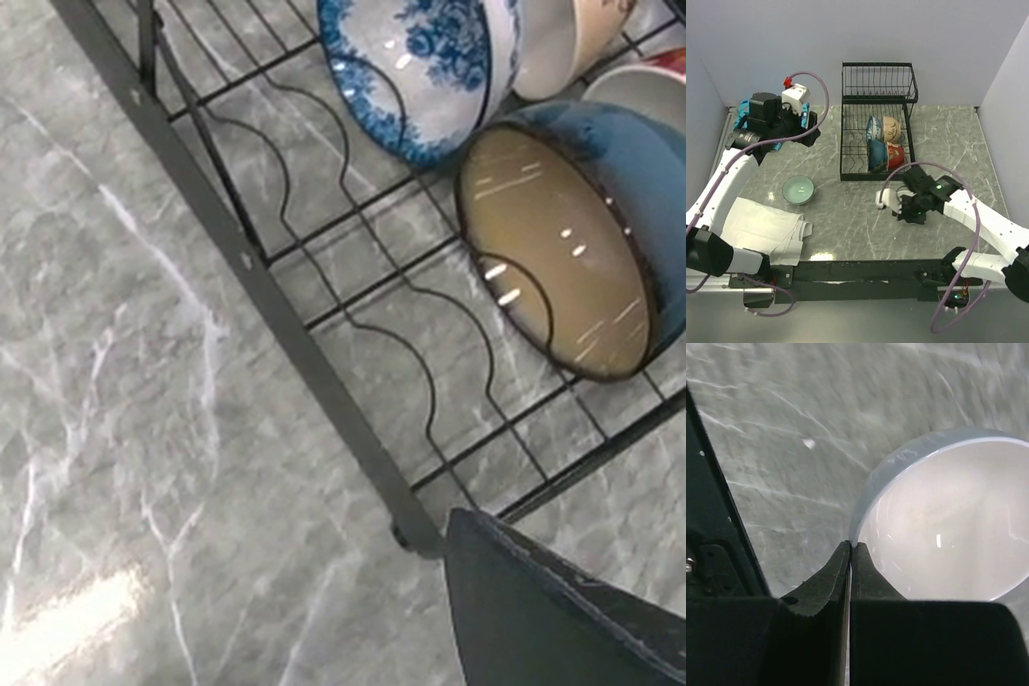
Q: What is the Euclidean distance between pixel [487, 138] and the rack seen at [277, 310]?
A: 11.4 cm
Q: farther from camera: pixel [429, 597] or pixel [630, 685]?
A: pixel [429, 597]
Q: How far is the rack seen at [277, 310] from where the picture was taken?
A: 39.9 cm
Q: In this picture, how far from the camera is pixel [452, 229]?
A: 45.7 cm
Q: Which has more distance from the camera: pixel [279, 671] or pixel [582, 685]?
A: pixel [279, 671]
